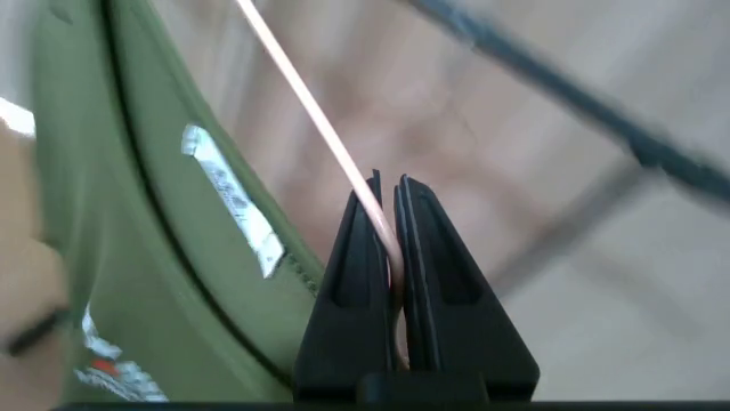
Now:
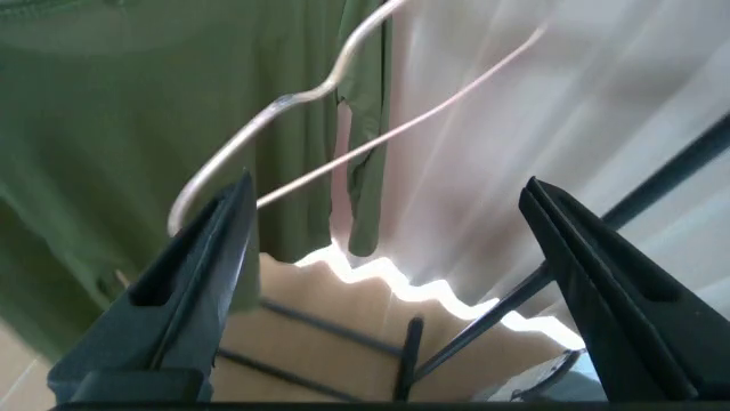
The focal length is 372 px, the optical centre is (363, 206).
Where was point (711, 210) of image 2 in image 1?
[578, 340]
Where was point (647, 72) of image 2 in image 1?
[537, 215]
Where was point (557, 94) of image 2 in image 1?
[476, 212]
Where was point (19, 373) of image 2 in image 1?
out of view
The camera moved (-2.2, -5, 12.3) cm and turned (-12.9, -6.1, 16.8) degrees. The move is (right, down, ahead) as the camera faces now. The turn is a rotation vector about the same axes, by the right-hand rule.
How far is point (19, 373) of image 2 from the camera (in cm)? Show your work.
In image 1: out of view, so can't triangulate
Estimated depth ≈ 83.6 cm
